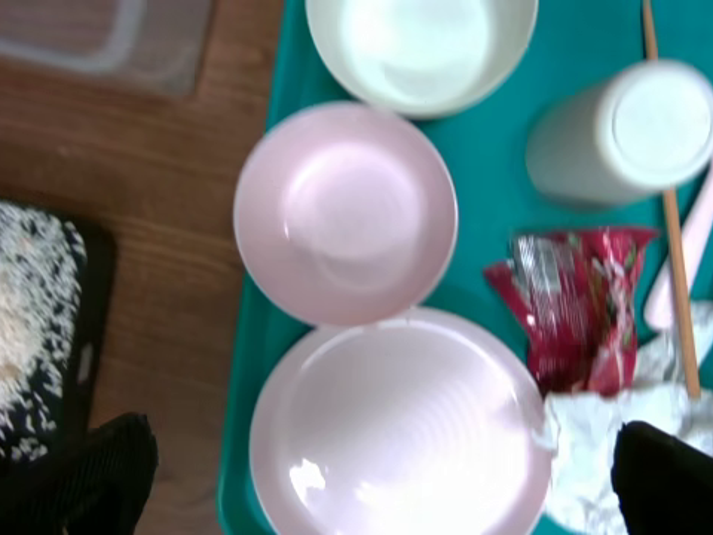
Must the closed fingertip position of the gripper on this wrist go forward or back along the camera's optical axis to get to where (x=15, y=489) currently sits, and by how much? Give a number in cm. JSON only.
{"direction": "back", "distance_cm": 2.9}

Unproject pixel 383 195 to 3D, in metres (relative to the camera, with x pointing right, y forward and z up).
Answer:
(0.017, 0.295, 0.044)

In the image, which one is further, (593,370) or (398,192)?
(398,192)

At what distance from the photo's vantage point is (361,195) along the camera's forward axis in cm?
29.7

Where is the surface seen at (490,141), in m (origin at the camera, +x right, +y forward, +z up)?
(0.083, 0.293, 0.077)

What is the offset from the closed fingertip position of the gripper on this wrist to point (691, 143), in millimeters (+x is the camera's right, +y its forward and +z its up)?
(145, 111, 90)

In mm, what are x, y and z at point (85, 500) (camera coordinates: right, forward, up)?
(-42, 77, -36)

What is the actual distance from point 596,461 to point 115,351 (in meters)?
0.31

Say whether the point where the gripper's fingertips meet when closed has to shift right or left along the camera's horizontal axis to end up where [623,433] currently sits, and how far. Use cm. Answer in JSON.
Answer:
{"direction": "right", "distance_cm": 4.8}

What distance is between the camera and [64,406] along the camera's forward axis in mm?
296

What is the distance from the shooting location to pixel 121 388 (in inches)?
13.01

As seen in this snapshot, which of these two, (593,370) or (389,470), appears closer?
(593,370)

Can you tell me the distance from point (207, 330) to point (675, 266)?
0.29 metres

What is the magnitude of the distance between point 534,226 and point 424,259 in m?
0.07

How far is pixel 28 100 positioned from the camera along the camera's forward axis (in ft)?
1.05

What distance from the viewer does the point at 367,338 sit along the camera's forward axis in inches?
12.01

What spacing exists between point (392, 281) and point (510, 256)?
76 millimetres

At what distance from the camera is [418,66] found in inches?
11.47

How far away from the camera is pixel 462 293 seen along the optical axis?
0.30 metres

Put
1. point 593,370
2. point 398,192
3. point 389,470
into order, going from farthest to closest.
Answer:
point 389,470 > point 398,192 > point 593,370

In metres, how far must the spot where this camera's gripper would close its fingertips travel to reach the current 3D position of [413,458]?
0.24

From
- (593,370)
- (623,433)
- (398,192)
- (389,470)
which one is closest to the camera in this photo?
(623,433)

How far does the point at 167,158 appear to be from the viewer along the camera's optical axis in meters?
0.32

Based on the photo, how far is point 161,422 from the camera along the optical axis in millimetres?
330

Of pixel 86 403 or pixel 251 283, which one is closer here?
pixel 251 283

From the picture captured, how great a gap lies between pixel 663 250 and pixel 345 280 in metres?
0.20

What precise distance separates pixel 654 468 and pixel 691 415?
0.25 meters
